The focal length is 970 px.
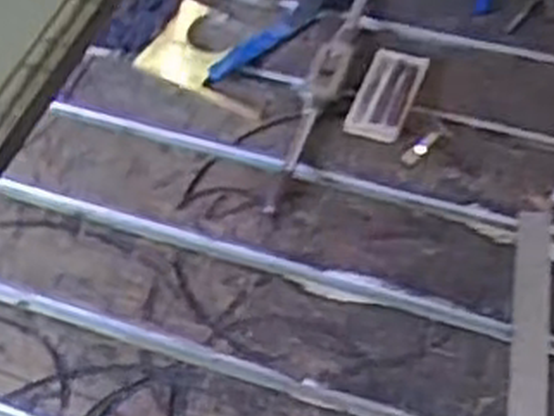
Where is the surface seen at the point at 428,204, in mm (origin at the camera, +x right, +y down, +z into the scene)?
(128, -2, 827)

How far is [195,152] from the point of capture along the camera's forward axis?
33.72 inches

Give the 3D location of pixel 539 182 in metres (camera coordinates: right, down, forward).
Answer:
(0.220, -0.021, 0.825)

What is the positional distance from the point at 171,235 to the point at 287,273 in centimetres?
10.6

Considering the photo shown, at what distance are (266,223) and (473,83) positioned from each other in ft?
0.791

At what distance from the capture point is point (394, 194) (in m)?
0.832

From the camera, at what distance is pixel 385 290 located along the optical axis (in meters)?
0.772

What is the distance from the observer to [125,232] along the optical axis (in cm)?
82.3

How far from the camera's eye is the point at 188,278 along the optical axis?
2.603 feet

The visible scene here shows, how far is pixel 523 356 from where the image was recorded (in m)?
0.729

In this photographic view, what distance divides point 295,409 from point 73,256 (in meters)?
0.232

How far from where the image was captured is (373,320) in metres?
0.752

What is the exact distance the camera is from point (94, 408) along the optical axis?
71.3 centimetres

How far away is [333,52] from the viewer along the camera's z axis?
911 millimetres

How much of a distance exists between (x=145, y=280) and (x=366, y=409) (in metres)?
0.209

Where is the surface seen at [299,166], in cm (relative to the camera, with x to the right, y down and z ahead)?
(1.9, -3.5, 84.4)

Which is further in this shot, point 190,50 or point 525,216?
point 190,50

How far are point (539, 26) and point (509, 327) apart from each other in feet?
1.117

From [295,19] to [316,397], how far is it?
1.334 ft
